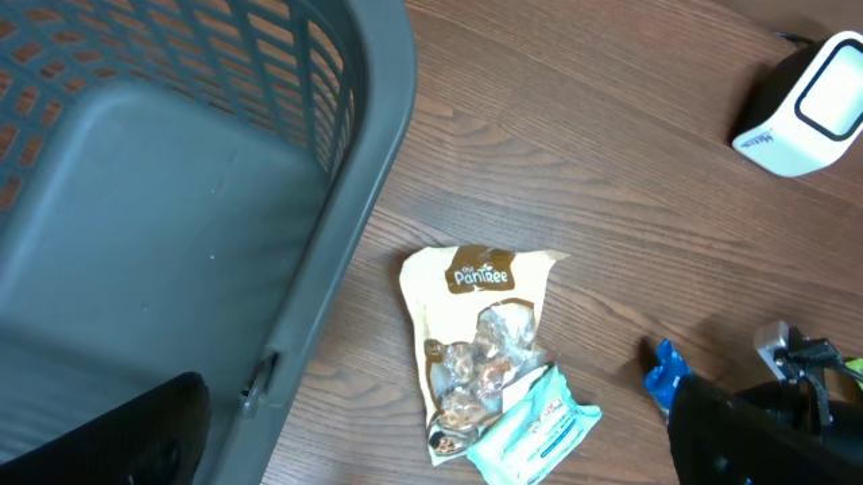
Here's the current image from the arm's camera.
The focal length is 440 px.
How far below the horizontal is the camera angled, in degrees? 81°
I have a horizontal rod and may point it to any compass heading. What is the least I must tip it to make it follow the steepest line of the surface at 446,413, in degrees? 16°
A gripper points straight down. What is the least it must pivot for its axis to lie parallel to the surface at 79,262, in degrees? 88°
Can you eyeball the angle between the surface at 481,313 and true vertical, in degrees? 73°
